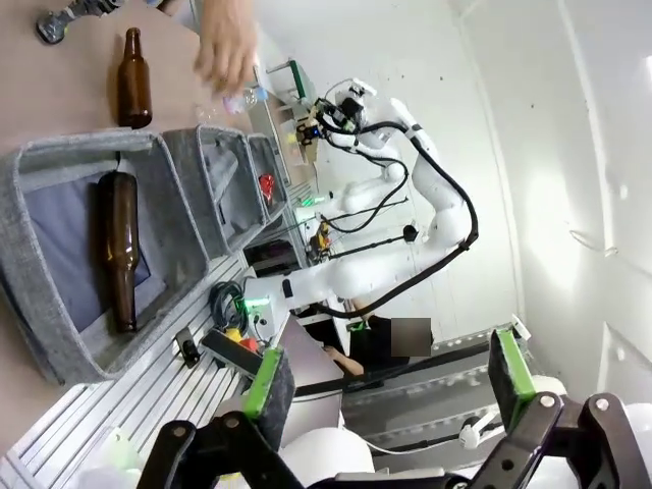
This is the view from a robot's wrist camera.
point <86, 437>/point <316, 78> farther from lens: Point <316, 78>
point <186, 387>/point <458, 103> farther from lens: Point <458, 103>
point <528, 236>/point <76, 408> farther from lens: Point <528, 236>
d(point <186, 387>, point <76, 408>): 0.31 m
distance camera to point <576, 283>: 2.37 m
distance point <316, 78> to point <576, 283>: 2.86 m
